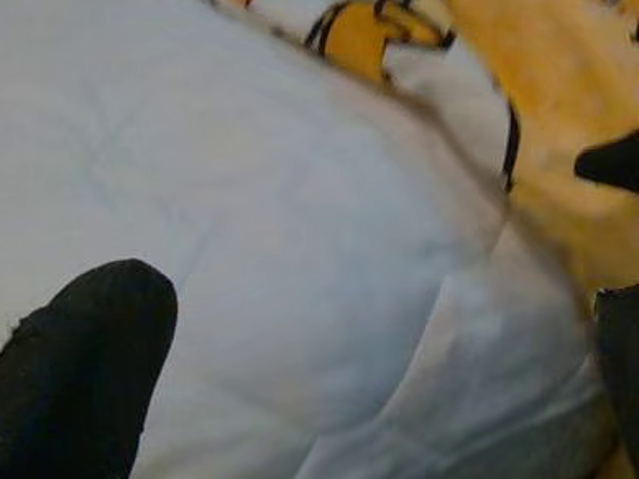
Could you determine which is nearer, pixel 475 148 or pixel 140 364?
pixel 140 364

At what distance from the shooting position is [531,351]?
0.373 meters

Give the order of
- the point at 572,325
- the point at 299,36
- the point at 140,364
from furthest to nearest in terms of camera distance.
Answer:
the point at 299,36, the point at 572,325, the point at 140,364

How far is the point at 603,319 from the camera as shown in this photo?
100 mm

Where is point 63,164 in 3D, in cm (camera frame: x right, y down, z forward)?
(-14.8, -4.3, 38.8)

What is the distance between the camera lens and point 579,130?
346mm

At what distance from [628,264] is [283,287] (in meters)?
0.174

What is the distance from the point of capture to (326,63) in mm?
435

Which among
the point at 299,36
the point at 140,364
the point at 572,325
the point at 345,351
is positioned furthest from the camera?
the point at 299,36

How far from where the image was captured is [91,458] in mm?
72

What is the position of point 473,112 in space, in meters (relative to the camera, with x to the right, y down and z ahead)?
(0.083, -0.068, 0.359)

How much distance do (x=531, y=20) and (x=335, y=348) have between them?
0.727ft

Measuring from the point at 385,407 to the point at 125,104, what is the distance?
0.246 meters

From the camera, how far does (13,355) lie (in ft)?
0.238

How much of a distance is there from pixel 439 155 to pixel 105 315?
1.073 feet

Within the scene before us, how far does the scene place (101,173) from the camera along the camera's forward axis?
382 mm

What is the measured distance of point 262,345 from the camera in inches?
12.70

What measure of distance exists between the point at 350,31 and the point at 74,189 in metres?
0.187

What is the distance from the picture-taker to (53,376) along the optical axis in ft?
0.223

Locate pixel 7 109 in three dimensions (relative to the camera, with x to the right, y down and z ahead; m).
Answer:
(-0.197, -0.082, 0.426)

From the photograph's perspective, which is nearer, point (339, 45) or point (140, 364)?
point (140, 364)

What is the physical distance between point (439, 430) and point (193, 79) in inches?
10.47

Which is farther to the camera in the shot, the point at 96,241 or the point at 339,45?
the point at 339,45
